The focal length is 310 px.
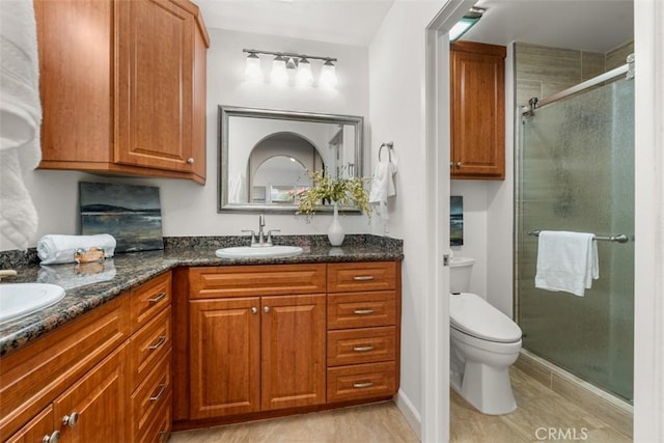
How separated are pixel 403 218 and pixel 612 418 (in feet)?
5.00

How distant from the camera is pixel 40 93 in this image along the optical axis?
130cm

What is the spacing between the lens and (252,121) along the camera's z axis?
2156 mm

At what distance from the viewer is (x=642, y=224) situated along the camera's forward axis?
0.68m

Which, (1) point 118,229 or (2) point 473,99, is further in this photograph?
(2) point 473,99

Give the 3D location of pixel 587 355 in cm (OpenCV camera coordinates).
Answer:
(159, 83, 190)

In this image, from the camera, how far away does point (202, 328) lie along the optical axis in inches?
60.6

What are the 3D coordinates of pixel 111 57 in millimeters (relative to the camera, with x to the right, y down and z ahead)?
(-1013, -753, 1402)

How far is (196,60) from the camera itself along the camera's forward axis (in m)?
1.81

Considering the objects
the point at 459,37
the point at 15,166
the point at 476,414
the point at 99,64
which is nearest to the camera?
the point at 15,166

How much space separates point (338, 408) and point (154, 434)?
0.93m

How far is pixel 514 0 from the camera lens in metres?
1.79

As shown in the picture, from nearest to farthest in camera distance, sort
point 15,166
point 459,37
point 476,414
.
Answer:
point 15,166 → point 476,414 → point 459,37

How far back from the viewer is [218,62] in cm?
211

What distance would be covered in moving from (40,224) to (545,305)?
3027 millimetres

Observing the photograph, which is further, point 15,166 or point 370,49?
point 370,49

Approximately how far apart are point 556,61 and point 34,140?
3004 millimetres

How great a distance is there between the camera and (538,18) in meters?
1.94

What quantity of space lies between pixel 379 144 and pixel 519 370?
1.91 m

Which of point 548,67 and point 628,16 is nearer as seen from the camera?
point 628,16

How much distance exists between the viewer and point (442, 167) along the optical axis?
4.81 ft

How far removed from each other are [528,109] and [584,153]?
0.50 metres

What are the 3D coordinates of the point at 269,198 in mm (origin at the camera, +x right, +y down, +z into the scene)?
(-449, -163, 2182)
